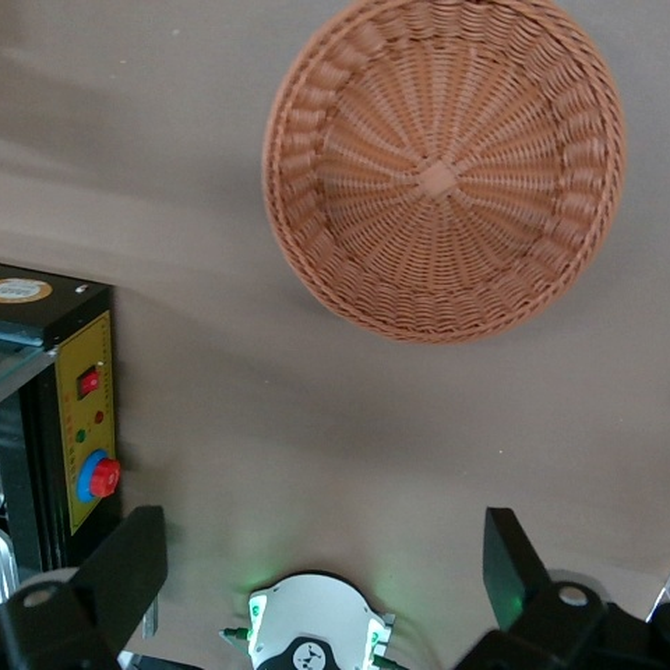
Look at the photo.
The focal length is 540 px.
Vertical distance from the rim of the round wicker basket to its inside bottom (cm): 4.6
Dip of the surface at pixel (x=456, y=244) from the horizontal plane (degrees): 1
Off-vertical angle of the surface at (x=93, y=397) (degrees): 0
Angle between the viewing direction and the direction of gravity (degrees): 26
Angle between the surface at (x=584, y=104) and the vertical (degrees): 32
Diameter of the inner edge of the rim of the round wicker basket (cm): 27.6
